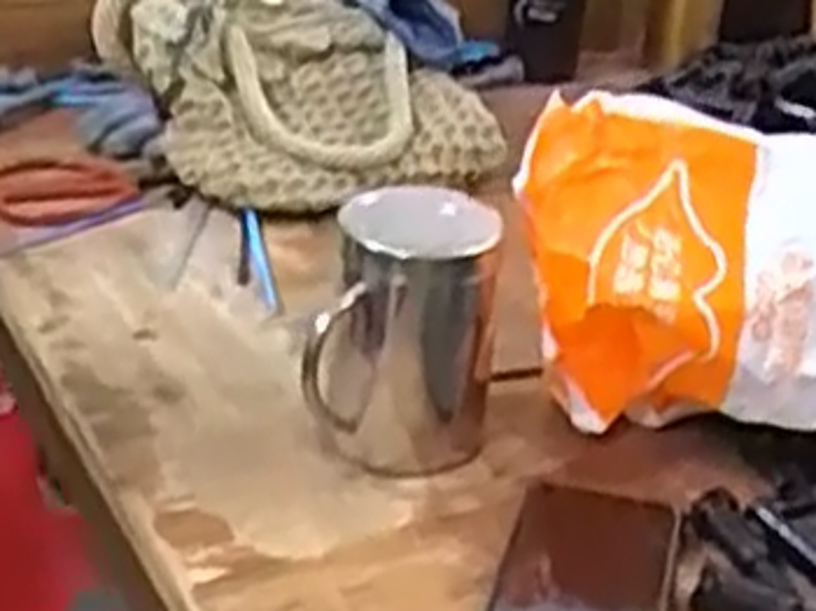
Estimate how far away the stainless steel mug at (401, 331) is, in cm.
77.8
